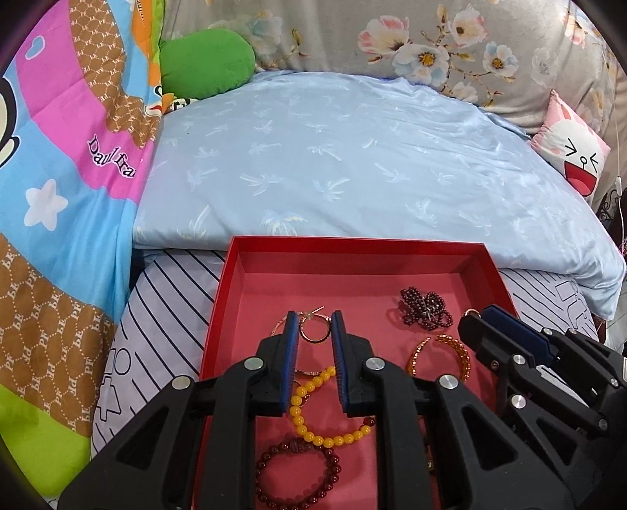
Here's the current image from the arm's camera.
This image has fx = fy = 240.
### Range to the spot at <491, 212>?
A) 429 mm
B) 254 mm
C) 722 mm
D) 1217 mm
B

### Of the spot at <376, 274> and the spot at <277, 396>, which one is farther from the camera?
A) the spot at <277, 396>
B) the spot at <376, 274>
B

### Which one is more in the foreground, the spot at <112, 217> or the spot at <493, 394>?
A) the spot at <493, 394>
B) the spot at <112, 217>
A

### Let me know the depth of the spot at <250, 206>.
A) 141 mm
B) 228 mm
B

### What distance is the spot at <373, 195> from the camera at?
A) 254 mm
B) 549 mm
A

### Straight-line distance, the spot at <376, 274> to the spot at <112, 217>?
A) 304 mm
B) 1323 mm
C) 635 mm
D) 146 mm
A

